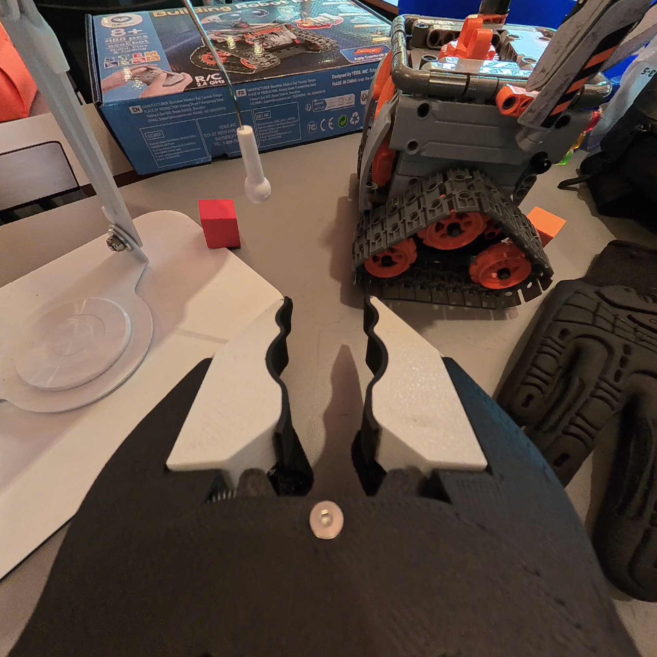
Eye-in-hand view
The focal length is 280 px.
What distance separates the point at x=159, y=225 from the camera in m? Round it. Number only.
0.23

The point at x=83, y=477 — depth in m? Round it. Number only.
0.14

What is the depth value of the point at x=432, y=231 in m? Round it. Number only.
0.17

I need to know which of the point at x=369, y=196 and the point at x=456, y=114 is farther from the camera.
point at x=369, y=196

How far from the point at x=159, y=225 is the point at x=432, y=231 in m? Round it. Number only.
0.21

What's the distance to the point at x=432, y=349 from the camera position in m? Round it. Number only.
0.10

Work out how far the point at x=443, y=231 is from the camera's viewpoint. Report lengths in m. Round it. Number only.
0.17

